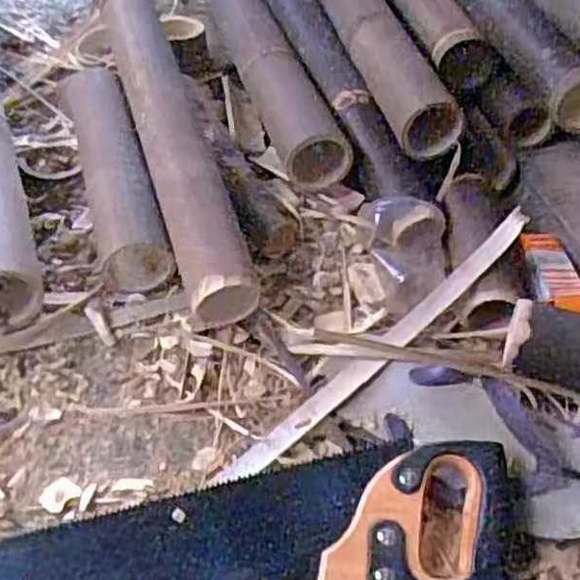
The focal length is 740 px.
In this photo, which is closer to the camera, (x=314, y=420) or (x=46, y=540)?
(x=46, y=540)

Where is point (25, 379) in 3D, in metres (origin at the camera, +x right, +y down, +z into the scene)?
(-0.218, 0.073, 0.630)

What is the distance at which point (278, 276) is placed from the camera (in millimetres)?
712

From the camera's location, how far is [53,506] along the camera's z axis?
55.8 cm

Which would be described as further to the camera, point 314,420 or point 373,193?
point 373,193

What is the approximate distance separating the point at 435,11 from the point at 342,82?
13.1 cm

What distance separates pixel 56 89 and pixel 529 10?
563 millimetres

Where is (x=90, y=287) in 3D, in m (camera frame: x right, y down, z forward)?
(-0.183, -0.003, 0.692)

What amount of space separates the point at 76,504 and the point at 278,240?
1.016 feet

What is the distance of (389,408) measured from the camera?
0.601 m

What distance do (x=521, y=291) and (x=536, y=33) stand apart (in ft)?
0.911

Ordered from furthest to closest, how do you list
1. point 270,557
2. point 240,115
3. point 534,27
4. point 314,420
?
point 240,115, point 534,27, point 314,420, point 270,557

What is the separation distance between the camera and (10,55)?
0.943 meters

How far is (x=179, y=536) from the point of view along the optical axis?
53.8cm

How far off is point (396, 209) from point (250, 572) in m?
0.355

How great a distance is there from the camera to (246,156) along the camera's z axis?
2.653ft

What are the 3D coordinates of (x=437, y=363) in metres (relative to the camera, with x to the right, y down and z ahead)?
(0.123, 0.061, 0.611)

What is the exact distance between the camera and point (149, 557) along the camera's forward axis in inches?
20.95

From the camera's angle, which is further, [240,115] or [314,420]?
[240,115]

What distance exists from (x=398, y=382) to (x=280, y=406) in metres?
0.099

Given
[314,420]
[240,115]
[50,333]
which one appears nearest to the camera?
[314,420]

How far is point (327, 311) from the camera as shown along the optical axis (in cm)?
70.1

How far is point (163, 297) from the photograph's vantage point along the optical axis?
681 mm
